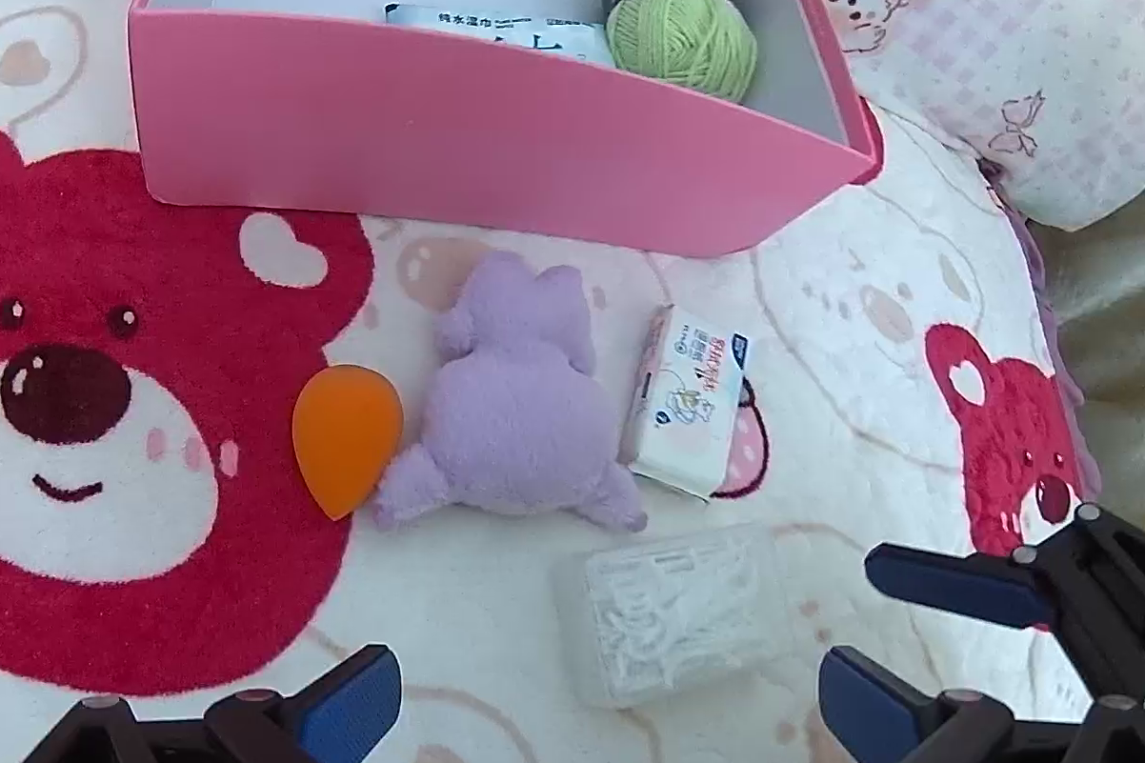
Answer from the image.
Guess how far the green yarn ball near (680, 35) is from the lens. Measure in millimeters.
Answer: 295 mm
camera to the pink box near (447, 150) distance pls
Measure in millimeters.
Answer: 236 mm
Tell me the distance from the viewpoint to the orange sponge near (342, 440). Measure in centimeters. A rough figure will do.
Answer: 23 cm
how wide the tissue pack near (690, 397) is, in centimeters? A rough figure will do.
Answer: 5 cm
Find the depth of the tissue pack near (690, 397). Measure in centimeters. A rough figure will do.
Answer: 31 cm
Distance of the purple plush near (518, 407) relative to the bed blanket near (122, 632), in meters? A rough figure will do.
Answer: 0.16 m
